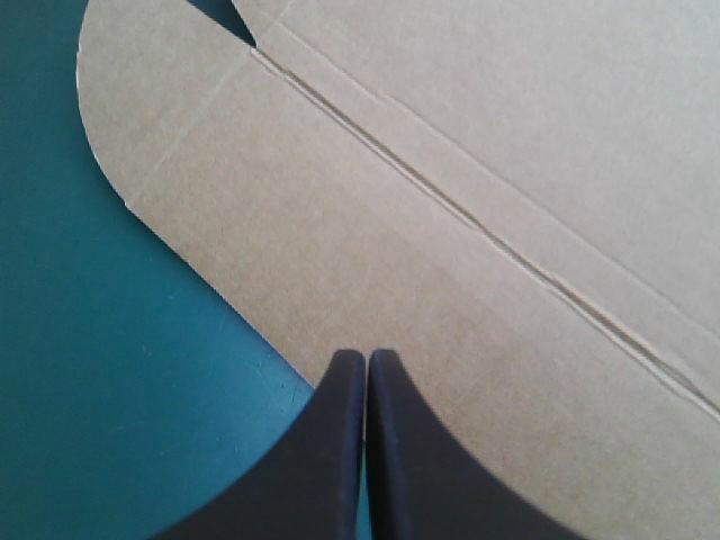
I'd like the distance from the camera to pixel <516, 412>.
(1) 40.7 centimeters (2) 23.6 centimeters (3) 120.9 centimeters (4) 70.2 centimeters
(2) 23.6 centimeters
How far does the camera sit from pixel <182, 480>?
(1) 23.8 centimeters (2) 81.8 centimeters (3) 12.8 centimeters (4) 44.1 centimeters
(1) 23.8 centimeters
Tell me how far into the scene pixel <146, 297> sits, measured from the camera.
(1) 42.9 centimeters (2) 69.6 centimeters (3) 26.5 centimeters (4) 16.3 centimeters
(3) 26.5 centimeters
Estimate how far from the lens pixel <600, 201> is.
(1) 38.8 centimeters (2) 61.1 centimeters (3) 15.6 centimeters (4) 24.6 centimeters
(4) 24.6 centimeters
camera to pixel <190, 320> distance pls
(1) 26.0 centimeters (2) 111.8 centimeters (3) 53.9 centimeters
(1) 26.0 centimeters
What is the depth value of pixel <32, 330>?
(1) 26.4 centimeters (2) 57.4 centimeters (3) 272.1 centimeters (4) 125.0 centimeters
(1) 26.4 centimeters
